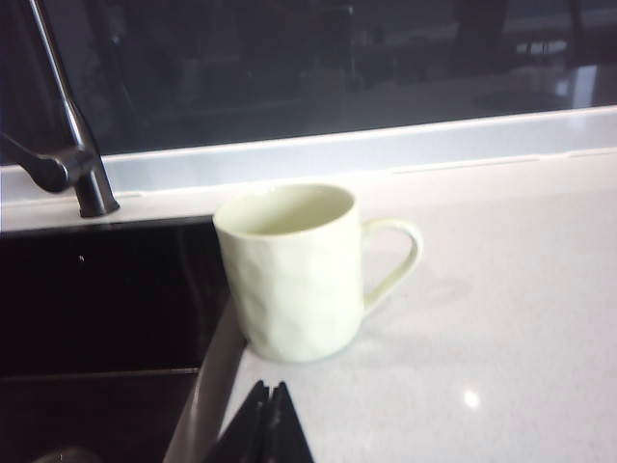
viewer distance to the mug at (x=295, y=275) = 0.241 metres.
distance from camera to the spot at (x=522, y=268) = 0.346 metres.
the spot at (x=77, y=271) depth (from camera) = 0.436 metres.
the spot at (x=385, y=82) range from camera = 0.571 metres.
camera depth of the spot at (x=201, y=402) = 0.252 metres.
the spot at (x=148, y=259) distance from lens = 0.440 metres.
the spot at (x=80, y=173) observed depth = 0.521 metres.
the spot at (x=320, y=62) distance to camera = 0.563 metres.
